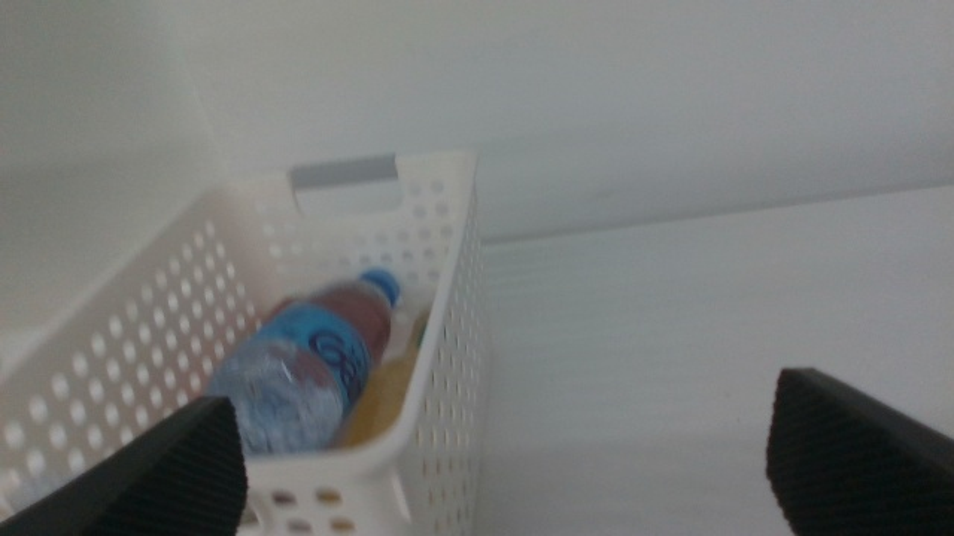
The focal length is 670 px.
Measured against the claw, the red can at x=283, y=311 lies left.
Measured against the claw, the grey handle at x=343, y=173 lies left.
Measured against the claw, the yellow bottle at x=382, y=402 lies left.
Measured against the claw, the dustbin at x=446, y=343 lies left.
The remaining forward travel before the fingers are even with the grey handle at x=343, y=173 is 333 millimetres.
